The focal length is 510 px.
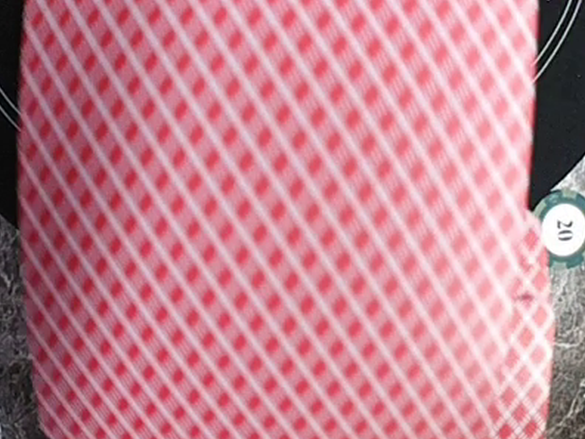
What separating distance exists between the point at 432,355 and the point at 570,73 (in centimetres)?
22.3

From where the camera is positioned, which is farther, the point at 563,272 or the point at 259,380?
the point at 563,272

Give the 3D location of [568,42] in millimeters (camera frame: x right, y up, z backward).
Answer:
(141, 89, -221)

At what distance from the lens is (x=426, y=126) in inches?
2.08

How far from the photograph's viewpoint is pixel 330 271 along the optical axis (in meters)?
0.058

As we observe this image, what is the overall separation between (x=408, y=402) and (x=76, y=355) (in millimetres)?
44

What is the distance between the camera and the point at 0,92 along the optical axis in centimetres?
24.9

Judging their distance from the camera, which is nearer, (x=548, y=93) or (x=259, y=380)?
(x=259, y=380)

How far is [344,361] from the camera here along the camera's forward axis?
0.198ft

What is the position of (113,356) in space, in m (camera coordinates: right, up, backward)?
(-0.024, -0.018, -0.062)

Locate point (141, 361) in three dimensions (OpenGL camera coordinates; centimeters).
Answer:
(-2.0, -1.8, -6.2)

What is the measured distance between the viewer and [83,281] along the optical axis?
0.061m

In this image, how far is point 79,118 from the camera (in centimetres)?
5.5

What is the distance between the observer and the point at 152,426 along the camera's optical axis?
6.3 centimetres

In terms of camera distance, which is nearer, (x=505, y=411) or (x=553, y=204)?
(x=505, y=411)

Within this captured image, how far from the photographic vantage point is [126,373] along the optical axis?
0.205 feet

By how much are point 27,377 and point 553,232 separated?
296 millimetres

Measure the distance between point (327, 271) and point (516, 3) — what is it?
0.038m

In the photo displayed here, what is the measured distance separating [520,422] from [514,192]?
32 millimetres

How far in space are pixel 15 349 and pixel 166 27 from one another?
271 mm

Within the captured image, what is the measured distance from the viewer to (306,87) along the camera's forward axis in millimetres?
53
